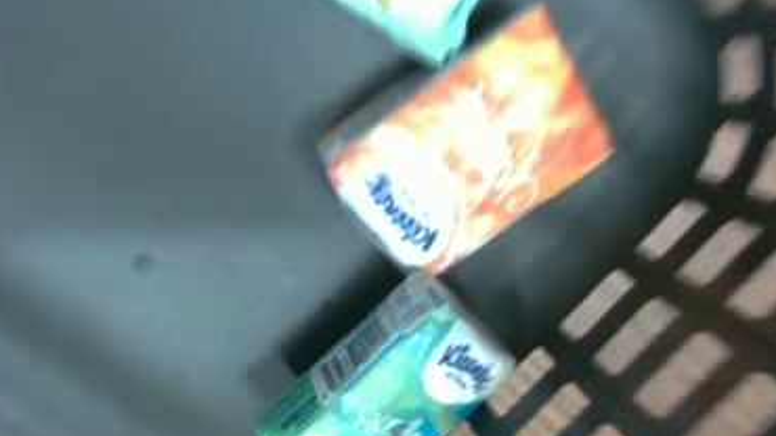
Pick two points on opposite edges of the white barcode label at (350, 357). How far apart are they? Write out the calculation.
Actual size ≈ 3.0 cm
Endpoints: (323, 385), (387, 321)
Apparent size = √((387 - 323)² + (385 - 321)²) = 91 px
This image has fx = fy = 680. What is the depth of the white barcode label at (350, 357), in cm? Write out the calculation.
Depth = focal length × actual size / apparent size = 680 × 3.0 / 91 = 22.4 cm
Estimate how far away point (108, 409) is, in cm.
24.6
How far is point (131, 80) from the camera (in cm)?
21.3
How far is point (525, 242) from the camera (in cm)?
24.9
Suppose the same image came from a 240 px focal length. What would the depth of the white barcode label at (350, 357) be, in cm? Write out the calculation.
Depth = focal length × actual size / apparent size = 240 × 3.0 / 91 = 7.9 cm
